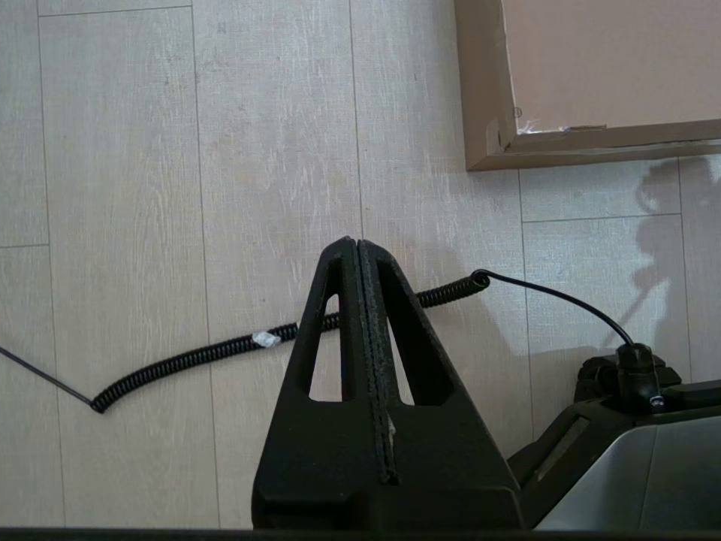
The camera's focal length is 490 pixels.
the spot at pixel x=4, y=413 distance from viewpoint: 50 centimeters
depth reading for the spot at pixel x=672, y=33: 46 centimeters
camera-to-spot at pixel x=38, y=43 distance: 51 centimeters
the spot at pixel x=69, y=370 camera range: 51 centimeters
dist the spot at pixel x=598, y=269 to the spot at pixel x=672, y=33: 24 centimeters
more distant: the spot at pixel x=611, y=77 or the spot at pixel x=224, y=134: The spot at pixel x=224, y=134
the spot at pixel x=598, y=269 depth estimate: 59 centimeters
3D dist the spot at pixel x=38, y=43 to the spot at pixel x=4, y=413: 41 centimeters
